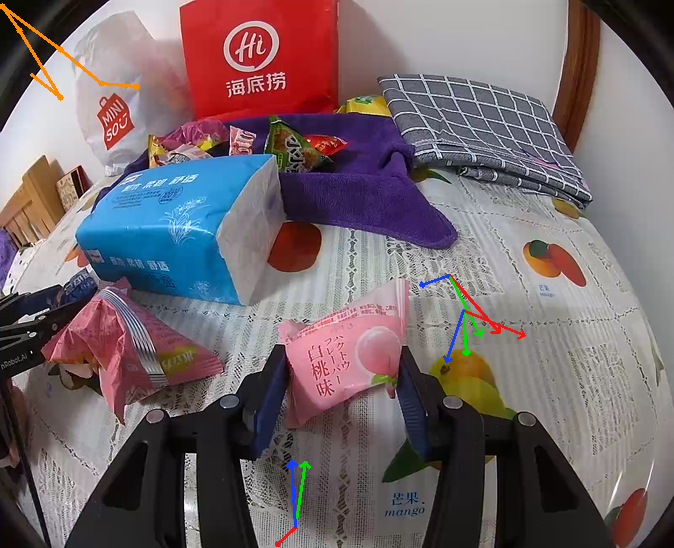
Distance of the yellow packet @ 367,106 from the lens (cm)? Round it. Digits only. 31
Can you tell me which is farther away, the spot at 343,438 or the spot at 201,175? spot at 201,175
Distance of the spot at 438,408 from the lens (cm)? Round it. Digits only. 7
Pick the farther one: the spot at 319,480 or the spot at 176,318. spot at 176,318
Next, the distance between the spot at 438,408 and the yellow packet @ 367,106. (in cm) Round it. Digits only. 38
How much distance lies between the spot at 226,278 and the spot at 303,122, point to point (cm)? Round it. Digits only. 29
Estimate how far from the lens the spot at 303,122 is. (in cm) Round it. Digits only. 30
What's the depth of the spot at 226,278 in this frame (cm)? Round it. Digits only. 12
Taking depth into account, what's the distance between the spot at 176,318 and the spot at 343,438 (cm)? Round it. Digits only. 12
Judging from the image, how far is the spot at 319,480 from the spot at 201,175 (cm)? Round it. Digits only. 17
